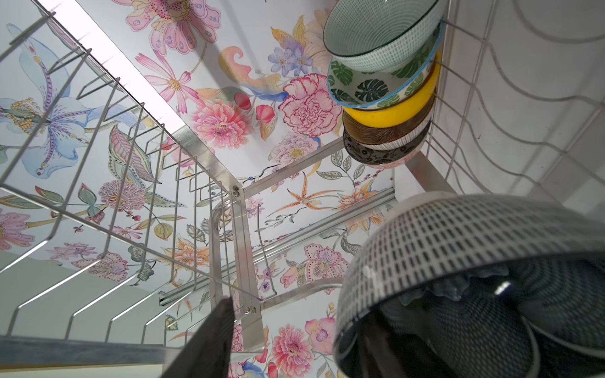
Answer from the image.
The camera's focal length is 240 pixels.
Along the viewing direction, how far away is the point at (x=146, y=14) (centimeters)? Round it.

31 cm

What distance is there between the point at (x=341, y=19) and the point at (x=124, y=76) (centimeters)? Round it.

23 cm

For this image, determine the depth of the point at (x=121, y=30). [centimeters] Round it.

31 cm

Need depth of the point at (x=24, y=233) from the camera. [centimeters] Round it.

50 cm

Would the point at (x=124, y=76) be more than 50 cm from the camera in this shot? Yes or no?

no

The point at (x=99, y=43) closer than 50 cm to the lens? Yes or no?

yes

